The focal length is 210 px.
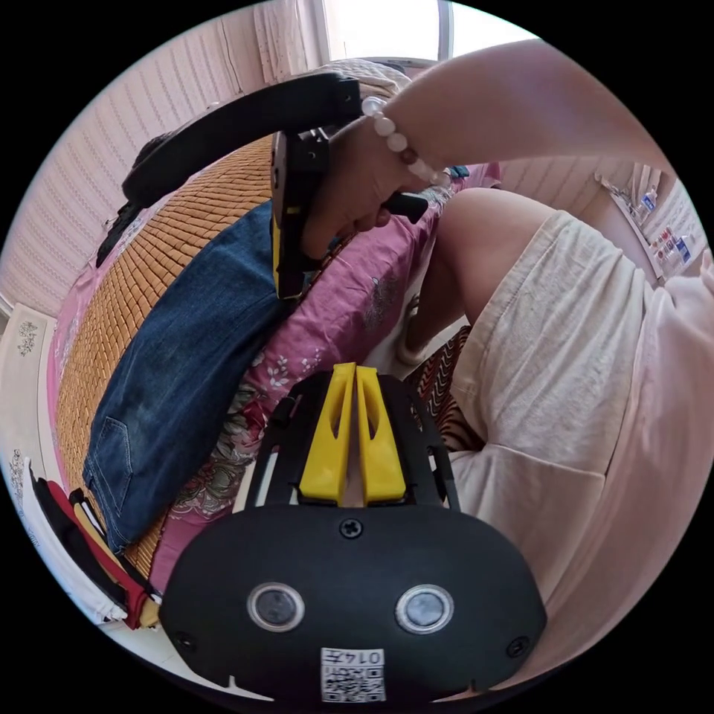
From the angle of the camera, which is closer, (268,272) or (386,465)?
(386,465)

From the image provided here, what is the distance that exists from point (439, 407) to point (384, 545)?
244mm

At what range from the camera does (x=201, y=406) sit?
0.698ft

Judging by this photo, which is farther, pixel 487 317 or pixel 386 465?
pixel 487 317

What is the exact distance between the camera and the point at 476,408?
198 mm

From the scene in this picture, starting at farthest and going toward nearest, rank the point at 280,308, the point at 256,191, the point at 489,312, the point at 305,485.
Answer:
the point at 256,191, the point at 280,308, the point at 489,312, the point at 305,485

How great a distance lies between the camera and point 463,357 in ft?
0.692

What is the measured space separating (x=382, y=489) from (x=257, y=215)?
1.431ft

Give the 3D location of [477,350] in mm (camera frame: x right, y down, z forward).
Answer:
(118, -14, 192)

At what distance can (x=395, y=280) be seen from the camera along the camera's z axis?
34.3 cm

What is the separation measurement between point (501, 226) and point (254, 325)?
335 mm

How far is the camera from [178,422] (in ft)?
0.662

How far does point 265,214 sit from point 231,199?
0.756 feet

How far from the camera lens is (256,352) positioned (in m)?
0.245

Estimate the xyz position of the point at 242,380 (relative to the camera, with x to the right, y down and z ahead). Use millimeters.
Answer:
(-149, 20, 240)

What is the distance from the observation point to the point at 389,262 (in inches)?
12.55

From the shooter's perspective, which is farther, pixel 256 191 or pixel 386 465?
pixel 256 191

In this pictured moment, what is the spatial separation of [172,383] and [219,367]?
0.086m

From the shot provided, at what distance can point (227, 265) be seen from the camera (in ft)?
0.881

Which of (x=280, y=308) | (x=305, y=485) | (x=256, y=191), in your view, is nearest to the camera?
(x=305, y=485)

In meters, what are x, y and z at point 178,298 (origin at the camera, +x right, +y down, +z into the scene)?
(-0.297, -0.107, 0.254)

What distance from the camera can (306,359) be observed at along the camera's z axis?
0.271 meters

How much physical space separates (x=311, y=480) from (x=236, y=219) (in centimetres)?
50.0
